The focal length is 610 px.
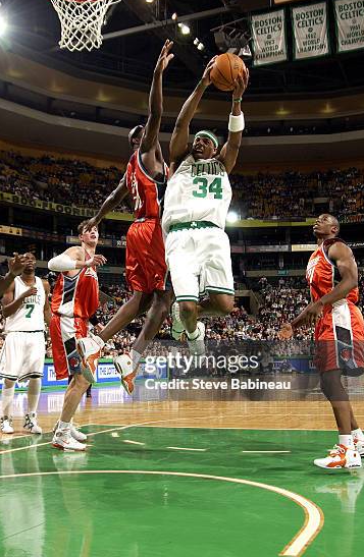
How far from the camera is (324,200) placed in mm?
36372

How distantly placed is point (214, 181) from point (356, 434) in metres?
2.97

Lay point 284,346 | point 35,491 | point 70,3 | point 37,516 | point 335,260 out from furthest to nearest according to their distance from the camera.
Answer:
point 284,346 → point 70,3 → point 335,260 → point 35,491 → point 37,516

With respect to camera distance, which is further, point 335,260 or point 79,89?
point 79,89

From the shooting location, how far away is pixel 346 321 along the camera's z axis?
5728 mm

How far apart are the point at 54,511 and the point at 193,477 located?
1.49 m

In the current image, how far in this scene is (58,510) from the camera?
379 cm

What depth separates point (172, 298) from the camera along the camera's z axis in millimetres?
5665

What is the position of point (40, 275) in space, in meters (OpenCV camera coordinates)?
(-7.12, -0.16, 30.43)

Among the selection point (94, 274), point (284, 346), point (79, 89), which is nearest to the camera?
point (94, 274)

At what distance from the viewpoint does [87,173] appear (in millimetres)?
34730

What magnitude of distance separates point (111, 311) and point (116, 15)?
44.4 feet

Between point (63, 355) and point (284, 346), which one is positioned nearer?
point (63, 355)

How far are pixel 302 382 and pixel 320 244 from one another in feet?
42.2

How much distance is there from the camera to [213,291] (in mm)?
4978

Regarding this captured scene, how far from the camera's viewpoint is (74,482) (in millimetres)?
4763

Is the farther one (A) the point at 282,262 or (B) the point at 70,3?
(A) the point at 282,262

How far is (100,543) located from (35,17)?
2769 centimetres

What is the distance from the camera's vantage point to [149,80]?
32.9 metres

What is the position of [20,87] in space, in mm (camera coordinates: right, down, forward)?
(-7717, -9183, 28851)

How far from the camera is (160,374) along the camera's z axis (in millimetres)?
19426

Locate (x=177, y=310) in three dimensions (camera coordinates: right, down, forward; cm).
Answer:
(-3, 27, 514)

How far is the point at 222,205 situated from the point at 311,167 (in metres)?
34.7
